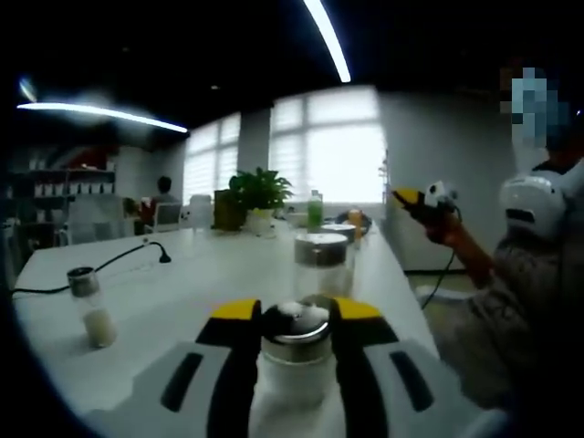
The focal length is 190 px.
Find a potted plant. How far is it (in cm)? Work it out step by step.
Position in the image: (260, 192)
Edge pixels: (243, 208), (276, 171)
Size in pixels = √((276 − 243)² + (208 − 171)²) = 50 px
Physical size ≈ 27.9 cm
Depth = focal length × physical size ÷ size in pixels = 190 × 27.9 ÷ 50 = 106.0 cm
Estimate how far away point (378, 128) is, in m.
2.210
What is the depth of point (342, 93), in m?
2.352
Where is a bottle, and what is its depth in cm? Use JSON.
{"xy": [315, 203], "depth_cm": 75.5}
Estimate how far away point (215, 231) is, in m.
1.039
